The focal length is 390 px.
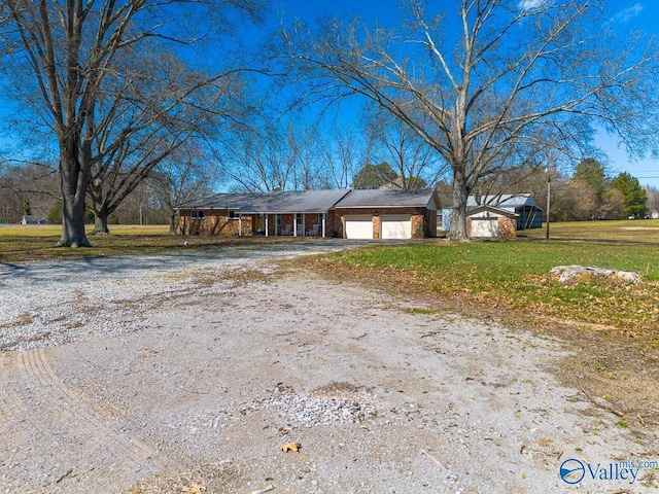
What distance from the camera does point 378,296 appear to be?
7.33 metres

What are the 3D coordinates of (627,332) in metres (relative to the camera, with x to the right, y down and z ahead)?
(3.76, 1.09, 4.91)

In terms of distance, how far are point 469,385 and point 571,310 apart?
384 centimetres

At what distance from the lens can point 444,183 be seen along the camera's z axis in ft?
169

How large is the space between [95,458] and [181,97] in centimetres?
1350

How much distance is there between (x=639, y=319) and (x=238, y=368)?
18.2 feet

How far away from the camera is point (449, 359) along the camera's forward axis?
13.0 ft

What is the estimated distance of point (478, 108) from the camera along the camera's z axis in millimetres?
23062

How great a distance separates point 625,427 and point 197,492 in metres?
2.74

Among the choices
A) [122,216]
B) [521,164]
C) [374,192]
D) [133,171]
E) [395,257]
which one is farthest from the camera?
[122,216]

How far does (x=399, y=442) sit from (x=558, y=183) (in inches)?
2099

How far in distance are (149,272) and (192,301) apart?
166 inches

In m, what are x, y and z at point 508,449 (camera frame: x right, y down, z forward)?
(1.10, 1.24, 2.38)

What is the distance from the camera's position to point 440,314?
596cm

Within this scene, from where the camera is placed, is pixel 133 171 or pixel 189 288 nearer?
pixel 189 288

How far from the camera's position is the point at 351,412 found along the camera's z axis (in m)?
2.84

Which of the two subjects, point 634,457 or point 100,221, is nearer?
point 634,457

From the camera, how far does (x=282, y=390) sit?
321 centimetres

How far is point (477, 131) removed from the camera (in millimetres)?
19875

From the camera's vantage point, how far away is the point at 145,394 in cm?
311

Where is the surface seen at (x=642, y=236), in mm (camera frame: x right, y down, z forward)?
(23290, -806, 28953)

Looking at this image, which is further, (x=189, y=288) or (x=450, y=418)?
(x=189, y=288)

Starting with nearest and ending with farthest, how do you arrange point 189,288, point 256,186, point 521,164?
point 189,288, point 521,164, point 256,186
